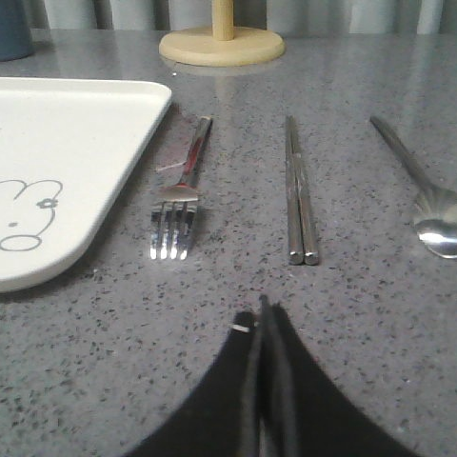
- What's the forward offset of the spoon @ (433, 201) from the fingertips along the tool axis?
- 16.3 cm
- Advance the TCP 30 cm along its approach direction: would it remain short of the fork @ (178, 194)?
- No
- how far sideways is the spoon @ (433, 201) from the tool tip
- Right: 10.0 cm
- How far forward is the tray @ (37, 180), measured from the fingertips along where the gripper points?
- 18.2 cm
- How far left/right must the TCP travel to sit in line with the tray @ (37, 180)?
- Left: 13.8 cm
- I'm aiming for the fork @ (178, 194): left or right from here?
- Left
